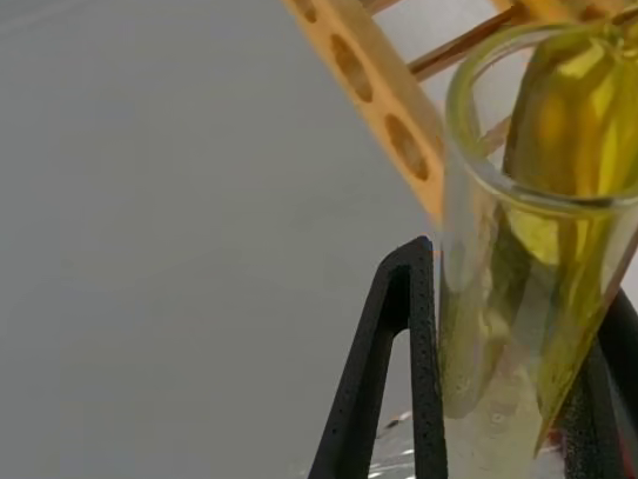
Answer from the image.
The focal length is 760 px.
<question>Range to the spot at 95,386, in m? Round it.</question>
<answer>0.41 m.</answer>
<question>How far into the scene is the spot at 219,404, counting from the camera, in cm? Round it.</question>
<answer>41 cm.</answer>
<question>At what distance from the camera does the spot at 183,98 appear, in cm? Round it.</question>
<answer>44 cm.</answer>
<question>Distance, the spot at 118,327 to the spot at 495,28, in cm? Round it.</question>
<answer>26 cm.</answer>
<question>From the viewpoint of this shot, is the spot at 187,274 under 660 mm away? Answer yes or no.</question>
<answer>Yes.</answer>
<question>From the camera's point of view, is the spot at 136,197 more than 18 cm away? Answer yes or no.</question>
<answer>Yes.</answer>
